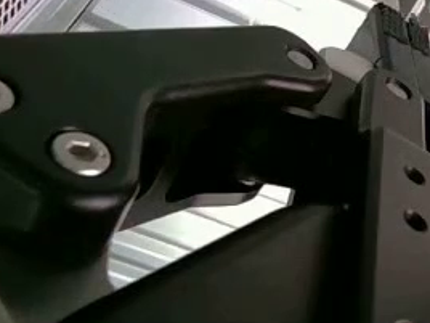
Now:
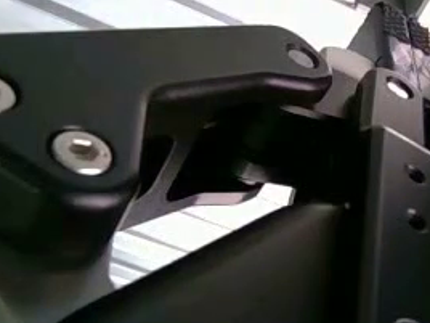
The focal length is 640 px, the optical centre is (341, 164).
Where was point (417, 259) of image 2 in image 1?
on the gripper
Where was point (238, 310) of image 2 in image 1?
on the gripper
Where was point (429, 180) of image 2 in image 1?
on the gripper
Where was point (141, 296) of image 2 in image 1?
on the gripper
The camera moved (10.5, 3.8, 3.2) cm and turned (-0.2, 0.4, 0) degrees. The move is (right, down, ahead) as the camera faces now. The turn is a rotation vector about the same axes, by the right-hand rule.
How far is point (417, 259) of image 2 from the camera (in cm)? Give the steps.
Match in image 1: it moves with the camera, so can't triangulate
Depth by eye: about 8.3 cm
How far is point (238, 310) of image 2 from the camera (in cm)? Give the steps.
Match in image 1: it moves with the camera, so can't triangulate
Depth by eye: about 7.2 cm
